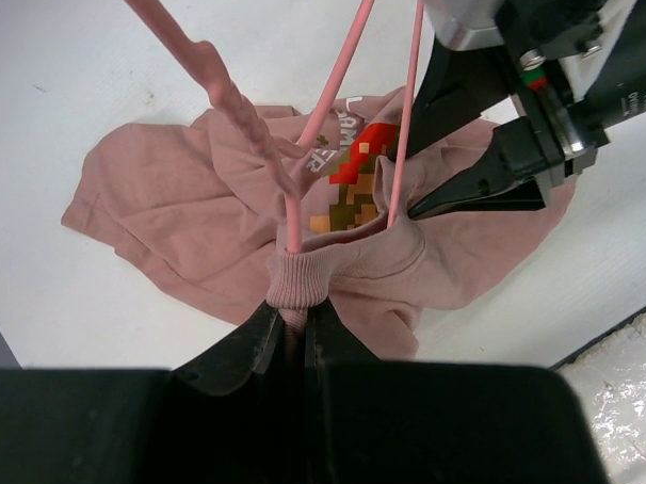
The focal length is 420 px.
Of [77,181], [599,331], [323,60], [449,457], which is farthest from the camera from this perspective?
[77,181]

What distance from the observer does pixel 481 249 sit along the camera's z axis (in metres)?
0.30

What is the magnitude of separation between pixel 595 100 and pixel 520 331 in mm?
228

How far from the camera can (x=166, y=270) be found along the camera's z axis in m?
0.39

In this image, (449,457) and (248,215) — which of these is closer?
(449,457)

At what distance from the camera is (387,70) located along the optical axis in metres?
0.37

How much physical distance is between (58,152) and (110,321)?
18.5cm

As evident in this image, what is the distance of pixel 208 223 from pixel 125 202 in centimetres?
8.1

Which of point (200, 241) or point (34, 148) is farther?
point (34, 148)

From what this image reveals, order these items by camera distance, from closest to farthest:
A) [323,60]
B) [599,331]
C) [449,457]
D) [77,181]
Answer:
[449,457], [599,331], [323,60], [77,181]

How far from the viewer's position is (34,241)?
16.84 inches

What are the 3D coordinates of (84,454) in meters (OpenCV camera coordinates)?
(-0.018, 0.016, 0.030)

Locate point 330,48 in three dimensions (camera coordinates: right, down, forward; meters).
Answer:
(0.007, -0.175, 0.379)

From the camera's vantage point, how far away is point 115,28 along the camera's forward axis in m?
0.42

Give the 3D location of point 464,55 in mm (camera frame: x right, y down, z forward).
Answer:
(64, -85, 192)

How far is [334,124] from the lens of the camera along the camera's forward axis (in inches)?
13.05

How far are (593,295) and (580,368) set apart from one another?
0.192 feet

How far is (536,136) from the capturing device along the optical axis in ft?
0.51

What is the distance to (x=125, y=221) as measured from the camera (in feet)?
1.22

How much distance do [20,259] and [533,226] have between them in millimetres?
492

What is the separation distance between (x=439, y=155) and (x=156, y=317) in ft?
0.98

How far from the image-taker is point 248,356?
0.280ft
